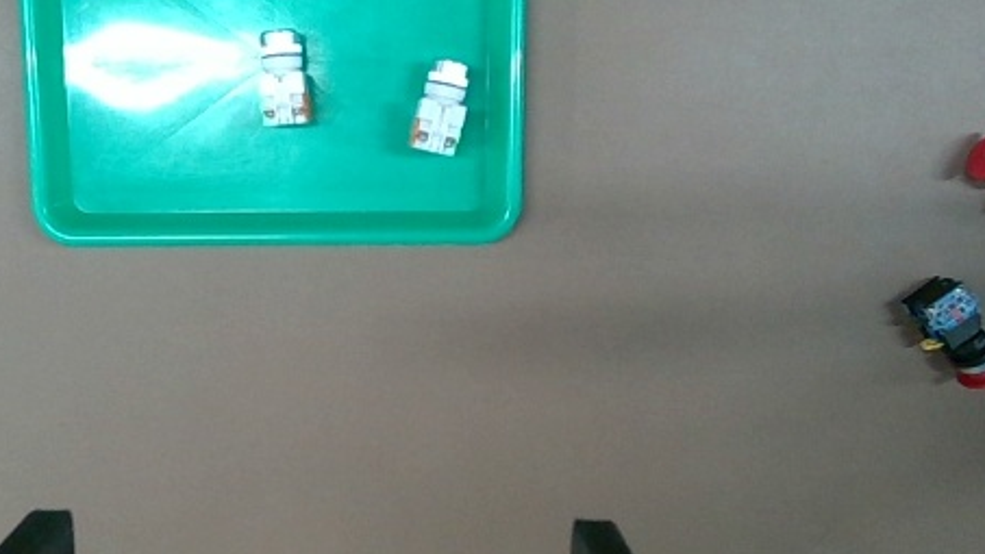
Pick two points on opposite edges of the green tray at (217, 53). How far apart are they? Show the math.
Real size ≈ 33.6 cm
Edges: (25, 55), (521, 51)
Size in pixels = √((521 - 25)² + (55 - 51)²) = 496 px
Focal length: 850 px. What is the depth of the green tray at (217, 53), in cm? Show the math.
Distance = focal length × real size / size in pixels = 850 × 33.6 / 496 = 57.6 cm
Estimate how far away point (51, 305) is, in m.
0.613
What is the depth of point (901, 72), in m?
0.594
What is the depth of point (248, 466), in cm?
63.5
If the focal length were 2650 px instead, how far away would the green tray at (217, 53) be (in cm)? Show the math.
Distance = focal length × real size / size in pixels = 2650 × 33.6 / 496 = 179.5 cm
